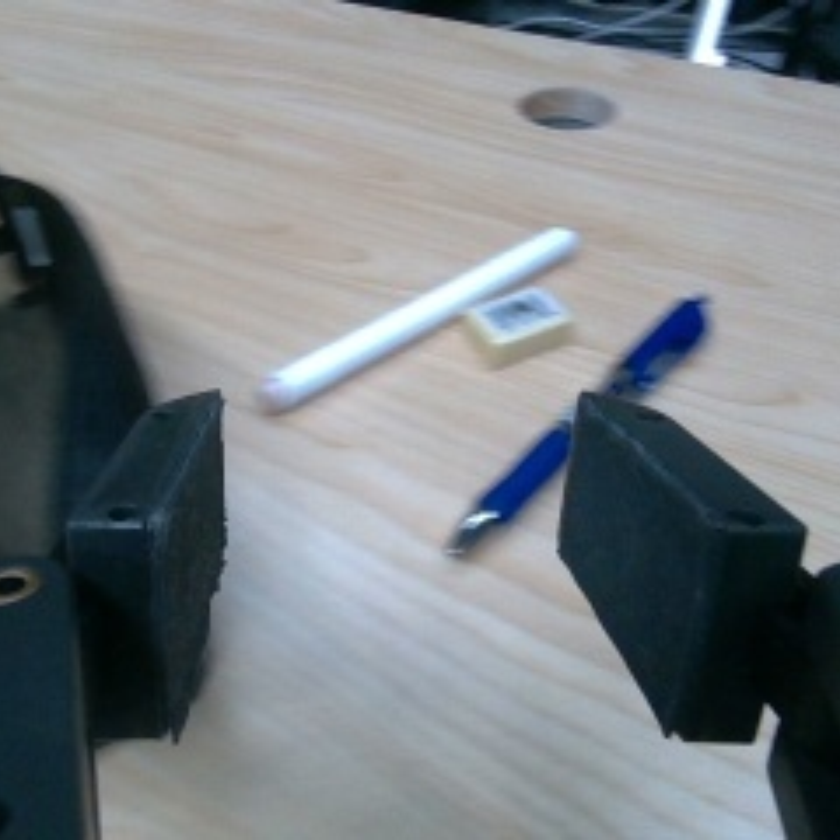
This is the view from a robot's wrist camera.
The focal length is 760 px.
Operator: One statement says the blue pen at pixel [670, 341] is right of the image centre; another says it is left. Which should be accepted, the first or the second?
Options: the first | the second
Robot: the first
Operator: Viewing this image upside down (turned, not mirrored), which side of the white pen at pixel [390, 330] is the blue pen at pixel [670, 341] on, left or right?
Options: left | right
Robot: left
